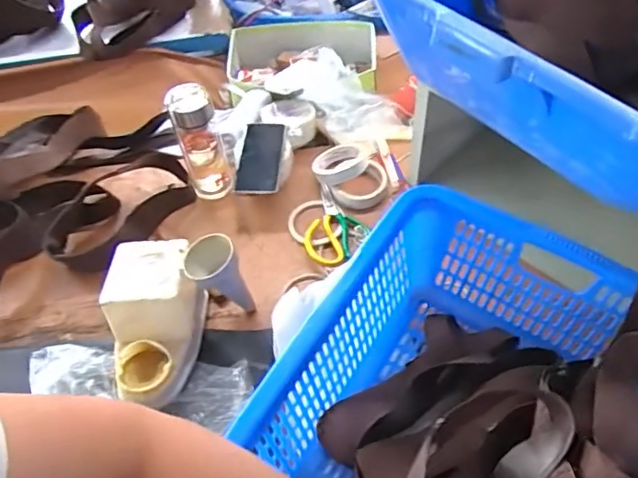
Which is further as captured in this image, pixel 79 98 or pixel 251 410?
pixel 79 98

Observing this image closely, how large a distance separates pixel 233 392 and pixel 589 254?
462 mm

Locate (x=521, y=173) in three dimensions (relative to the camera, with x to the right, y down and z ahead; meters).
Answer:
(0.343, -0.111, 0.920)

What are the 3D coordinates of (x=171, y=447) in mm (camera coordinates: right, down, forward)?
(-103, 145, 380)

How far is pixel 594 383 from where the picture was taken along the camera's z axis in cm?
62.0

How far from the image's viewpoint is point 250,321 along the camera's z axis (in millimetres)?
795

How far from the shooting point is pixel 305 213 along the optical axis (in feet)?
2.977

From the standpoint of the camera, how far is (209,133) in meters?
0.866

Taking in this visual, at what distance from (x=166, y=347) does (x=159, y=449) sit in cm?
33.8

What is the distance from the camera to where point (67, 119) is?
97.4 cm

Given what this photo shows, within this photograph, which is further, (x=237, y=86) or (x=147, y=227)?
(x=237, y=86)

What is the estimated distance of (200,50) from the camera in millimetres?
1109

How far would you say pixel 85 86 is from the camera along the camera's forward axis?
1078mm

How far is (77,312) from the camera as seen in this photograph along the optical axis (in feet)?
2.626

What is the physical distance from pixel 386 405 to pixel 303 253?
0.987ft

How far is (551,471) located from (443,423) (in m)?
0.108

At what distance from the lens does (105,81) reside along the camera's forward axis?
1.075m

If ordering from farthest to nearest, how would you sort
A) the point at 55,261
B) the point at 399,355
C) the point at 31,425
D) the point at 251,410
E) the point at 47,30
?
the point at 47,30, the point at 55,261, the point at 399,355, the point at 251,410, the point at 31,425

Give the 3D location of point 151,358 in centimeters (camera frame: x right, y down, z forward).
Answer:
(-21.6, 15.4, 69.9)

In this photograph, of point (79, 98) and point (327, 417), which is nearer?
point (327, 417)

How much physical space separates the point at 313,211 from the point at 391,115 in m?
0.259

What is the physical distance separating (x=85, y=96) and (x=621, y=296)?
0.998 metres

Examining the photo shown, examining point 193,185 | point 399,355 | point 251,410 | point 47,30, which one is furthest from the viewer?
point 47,30
